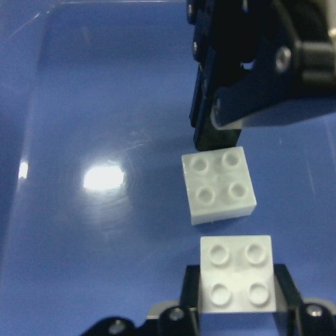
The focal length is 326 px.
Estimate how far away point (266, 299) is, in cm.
13.3
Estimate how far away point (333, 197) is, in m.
0.179
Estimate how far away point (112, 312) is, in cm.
15.3
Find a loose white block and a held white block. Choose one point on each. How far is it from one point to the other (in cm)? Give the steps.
Loose white block: pixel (218, 184), depth ≈ 15.6 cm
Held white block: pixel (237, 281), depth ≈ 13.8 cm
Difference across the image ≈ 4.1 cm
Depth difference = 15.6 − 13.8 = 1.8 cm
Total distance = √(difference across the image² + depth difference²) = √(4.1² + 1.8²) = 4.5 cm
